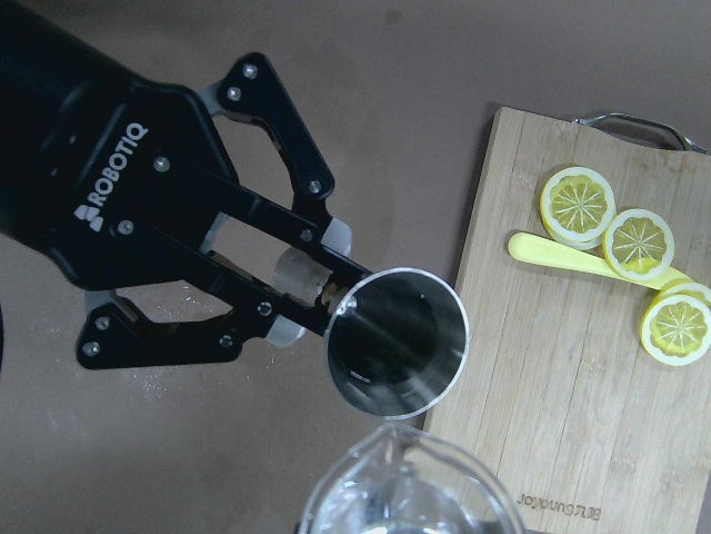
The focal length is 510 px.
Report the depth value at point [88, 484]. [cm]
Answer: Somewhere near 42.2cm.
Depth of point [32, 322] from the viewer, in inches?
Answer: Maybe 16.4in.
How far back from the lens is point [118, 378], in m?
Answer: Somewhere near 0.420m.
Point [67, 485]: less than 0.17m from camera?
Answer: no
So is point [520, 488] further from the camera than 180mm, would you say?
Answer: yes
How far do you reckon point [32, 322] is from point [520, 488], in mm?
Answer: Roughly 420mm in a straight line.
